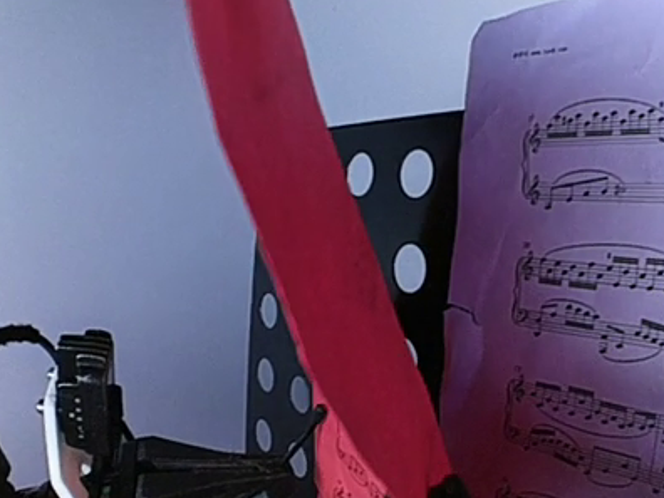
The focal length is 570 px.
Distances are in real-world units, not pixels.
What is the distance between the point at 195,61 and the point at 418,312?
705 millimetres

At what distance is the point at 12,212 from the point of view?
635mm

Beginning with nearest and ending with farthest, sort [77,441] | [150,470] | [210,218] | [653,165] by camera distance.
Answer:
[653,165] < [77,441] < [150,470] < [210,218]

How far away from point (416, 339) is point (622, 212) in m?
0.107

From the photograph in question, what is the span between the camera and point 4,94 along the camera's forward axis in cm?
61.3

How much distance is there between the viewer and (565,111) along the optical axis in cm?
17.2

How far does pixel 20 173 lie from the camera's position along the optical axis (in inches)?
25.16

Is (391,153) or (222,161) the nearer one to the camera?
(391,153)

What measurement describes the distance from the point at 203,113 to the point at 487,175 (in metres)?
0.711

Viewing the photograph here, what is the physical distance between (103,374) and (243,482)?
0.299 feet

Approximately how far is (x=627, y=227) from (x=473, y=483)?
0.114 meters

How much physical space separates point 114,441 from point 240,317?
62.6 centimetres

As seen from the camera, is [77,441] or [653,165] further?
[77,441]

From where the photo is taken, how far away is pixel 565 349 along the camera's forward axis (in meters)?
0.172

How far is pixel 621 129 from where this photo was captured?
0.156m

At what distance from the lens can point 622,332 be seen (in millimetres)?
156

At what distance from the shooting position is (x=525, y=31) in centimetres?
18.3

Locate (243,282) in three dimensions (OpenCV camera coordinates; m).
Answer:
(-0.142, 0.055, 0.914)

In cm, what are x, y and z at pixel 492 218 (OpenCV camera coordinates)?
(5.7, -1.1, 19.8)

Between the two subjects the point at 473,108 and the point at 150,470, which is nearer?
the point at 473,108

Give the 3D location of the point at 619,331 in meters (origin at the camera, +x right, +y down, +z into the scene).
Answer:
(0.087, 0.027, 0.157)

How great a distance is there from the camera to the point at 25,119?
0.638m

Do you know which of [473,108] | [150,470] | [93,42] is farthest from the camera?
[93,42]
